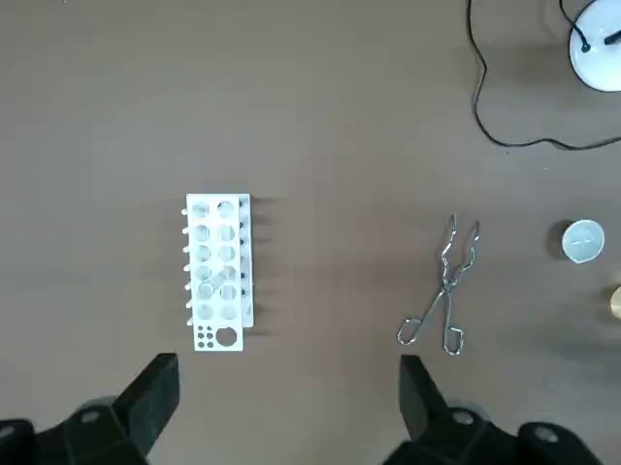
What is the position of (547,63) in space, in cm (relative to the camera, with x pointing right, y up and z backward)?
(35.8, 26.5, -56.6)

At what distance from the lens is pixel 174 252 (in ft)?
2.02

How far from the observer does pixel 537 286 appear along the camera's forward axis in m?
0.62

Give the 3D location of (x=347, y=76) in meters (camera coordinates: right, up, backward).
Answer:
(0.055, 0.247, -0.572)

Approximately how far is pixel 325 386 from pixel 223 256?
0.991ft

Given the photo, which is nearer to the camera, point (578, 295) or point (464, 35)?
point (464, 35)

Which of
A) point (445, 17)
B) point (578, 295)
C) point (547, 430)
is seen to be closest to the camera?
point (547, 430)

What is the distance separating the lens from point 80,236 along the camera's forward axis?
61.3 cm

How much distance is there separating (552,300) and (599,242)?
0.12 meters

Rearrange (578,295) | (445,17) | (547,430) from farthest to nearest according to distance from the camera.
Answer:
(578,295) > (445,17) > (547,430)

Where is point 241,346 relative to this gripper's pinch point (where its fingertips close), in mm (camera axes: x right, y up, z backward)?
(-93, -105, -382)

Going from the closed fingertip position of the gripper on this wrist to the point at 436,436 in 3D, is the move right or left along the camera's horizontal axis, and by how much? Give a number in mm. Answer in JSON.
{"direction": "right", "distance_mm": 37}

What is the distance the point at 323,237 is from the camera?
0.61 m

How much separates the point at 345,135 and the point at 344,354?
1.187ft

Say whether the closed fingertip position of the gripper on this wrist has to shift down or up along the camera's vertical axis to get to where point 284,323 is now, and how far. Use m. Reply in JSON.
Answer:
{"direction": "down", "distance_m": 0.093}

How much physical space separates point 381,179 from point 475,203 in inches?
6.15

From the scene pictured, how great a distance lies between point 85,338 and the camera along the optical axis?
640 mm

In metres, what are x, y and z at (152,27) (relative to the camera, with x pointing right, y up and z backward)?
(-0.241, 0.318, -0.564)

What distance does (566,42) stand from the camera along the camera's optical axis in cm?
56.2

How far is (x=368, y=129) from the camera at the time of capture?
58.4 cm

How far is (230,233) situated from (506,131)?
0.45 meters

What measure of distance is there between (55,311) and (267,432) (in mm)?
419

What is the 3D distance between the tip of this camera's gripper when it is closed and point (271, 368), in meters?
0.52

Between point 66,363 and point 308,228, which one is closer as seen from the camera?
point 308,228

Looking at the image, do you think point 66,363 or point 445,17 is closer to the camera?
point 445,17

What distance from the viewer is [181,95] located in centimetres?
57.8

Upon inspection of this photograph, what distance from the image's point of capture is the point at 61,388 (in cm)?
65.4
